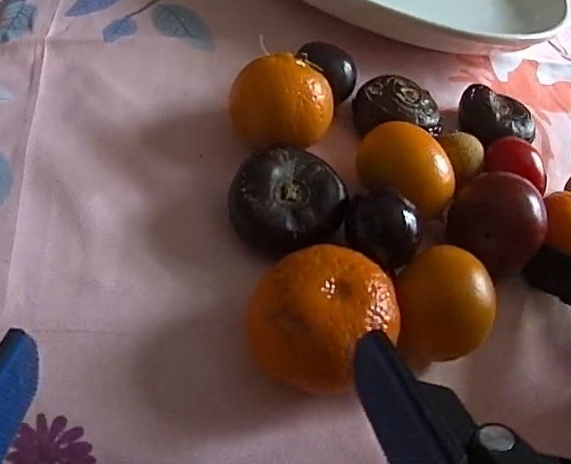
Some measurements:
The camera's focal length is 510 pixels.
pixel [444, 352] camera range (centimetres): 15.0
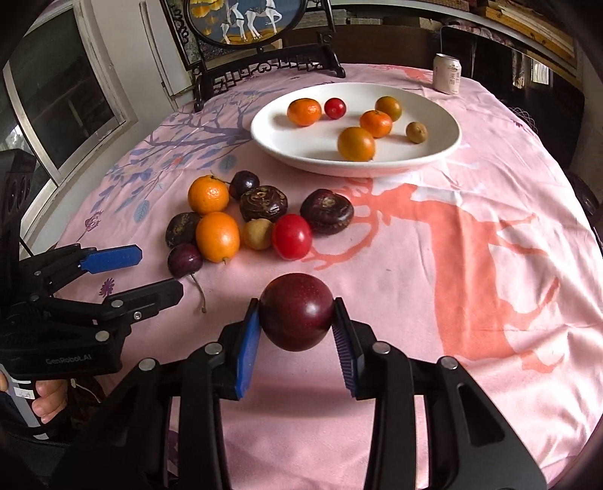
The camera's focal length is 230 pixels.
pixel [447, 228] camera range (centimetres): 15.9
